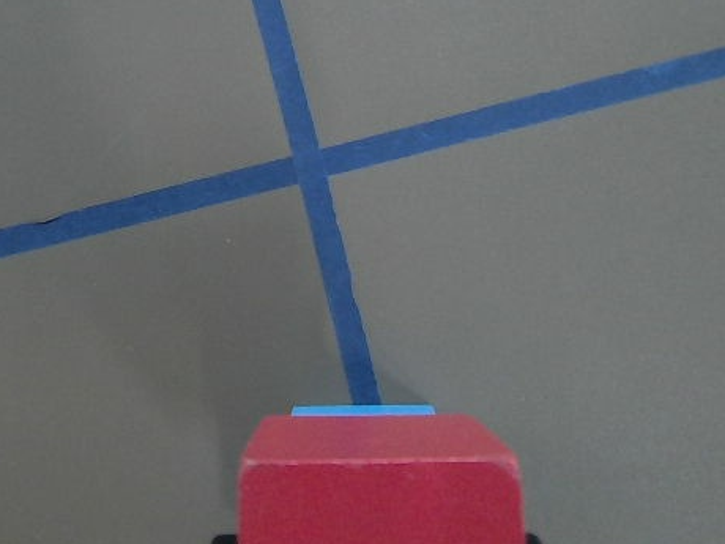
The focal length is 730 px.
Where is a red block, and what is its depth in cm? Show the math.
Location: (328, 483)
Endpoints: (240, 482), (519, 482)
Span in pixels = 519 - 240 = 279 px
Physical span ≈ 5.6 cm
Distance from the camera = focal length · physical span / span in pixels = 730 · 5.6 / 279 = 14.7 cm
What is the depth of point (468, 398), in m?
0.251
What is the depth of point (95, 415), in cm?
25.5
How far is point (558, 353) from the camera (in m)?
0.251
